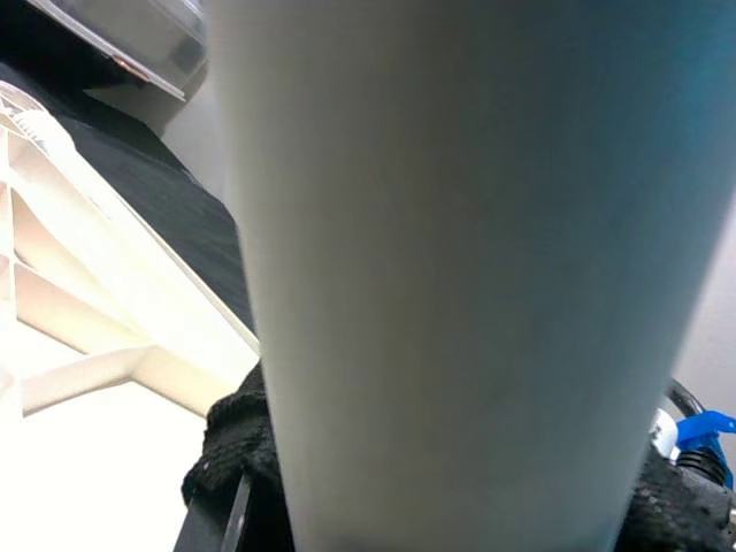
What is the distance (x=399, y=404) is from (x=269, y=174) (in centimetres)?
3.0

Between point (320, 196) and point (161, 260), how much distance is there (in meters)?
0.402

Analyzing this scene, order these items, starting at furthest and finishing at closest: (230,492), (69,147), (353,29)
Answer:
(69,147), (230,492), (353,29)

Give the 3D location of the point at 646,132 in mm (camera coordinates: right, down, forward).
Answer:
(27, -14, 46)

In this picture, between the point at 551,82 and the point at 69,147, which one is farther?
the point at 69,147

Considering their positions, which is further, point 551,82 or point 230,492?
point 230,492

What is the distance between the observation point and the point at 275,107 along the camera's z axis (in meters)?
0.048

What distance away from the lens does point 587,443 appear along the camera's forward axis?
6.0 centimetres

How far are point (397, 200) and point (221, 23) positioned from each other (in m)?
0.026

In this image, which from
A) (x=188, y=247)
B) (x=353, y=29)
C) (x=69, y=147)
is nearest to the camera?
(x=353, y=29)

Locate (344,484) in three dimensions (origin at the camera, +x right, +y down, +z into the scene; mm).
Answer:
(-4, 27, 61)

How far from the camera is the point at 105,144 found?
594mm

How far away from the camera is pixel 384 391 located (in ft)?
0.179

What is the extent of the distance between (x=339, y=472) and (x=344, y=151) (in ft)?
0.134

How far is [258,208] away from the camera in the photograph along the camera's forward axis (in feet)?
0.177

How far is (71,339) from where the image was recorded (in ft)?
0.921

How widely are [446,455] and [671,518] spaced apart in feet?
0.119

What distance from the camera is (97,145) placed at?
571 mm

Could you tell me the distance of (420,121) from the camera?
0.045 m

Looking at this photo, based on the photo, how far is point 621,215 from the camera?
0.162 ft

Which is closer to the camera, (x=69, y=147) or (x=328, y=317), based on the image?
(x=328, y=317)

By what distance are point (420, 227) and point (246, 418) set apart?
0.044 meters

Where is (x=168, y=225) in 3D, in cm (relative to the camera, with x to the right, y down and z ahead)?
(-23.6, -5.9, 53.5)
